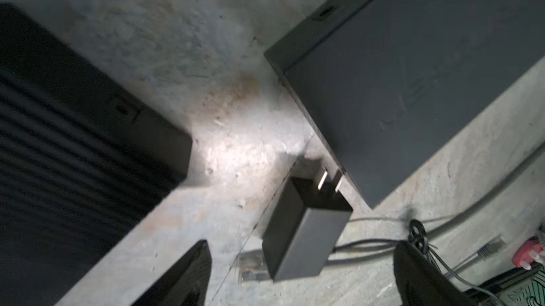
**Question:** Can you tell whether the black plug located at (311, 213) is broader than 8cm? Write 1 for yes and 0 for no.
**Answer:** 0

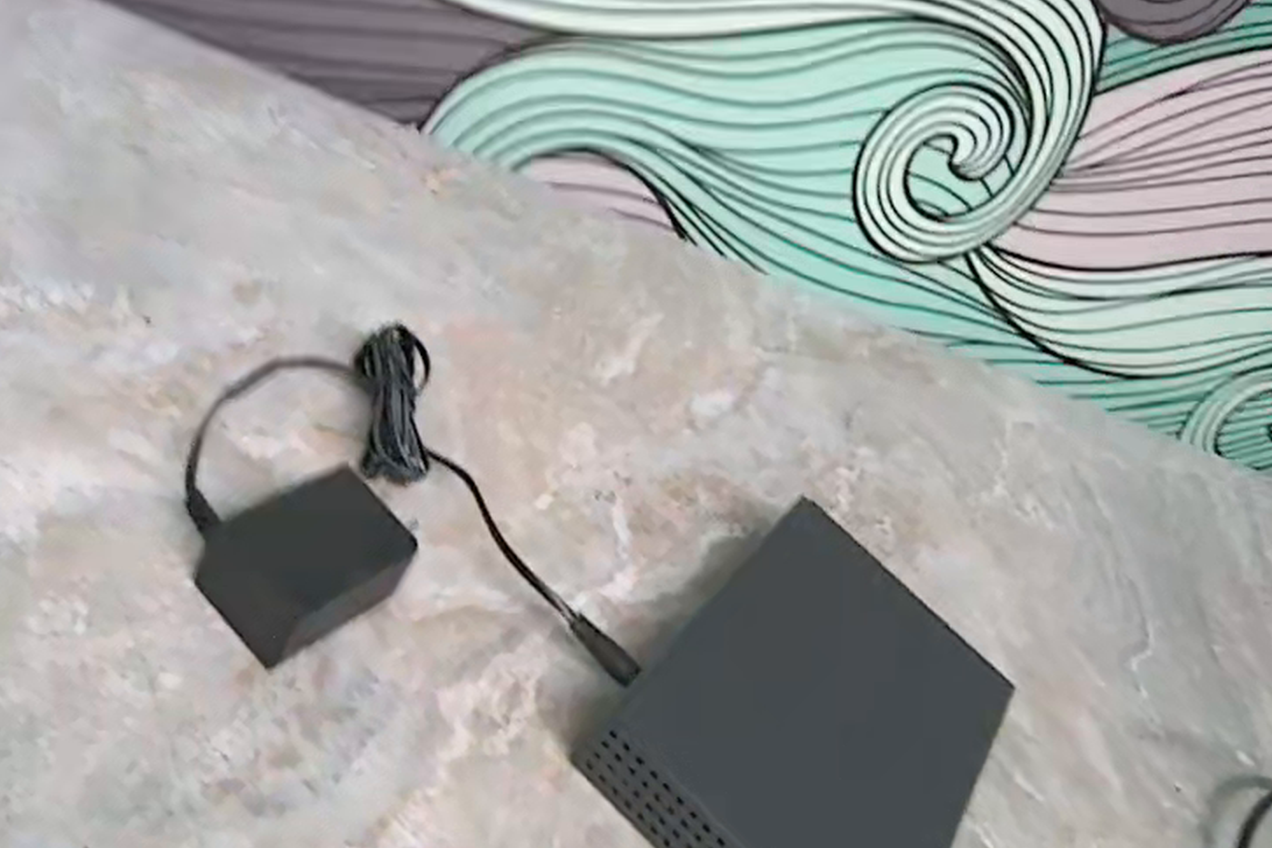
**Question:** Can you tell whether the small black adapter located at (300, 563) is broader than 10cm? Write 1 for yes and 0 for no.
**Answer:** 0

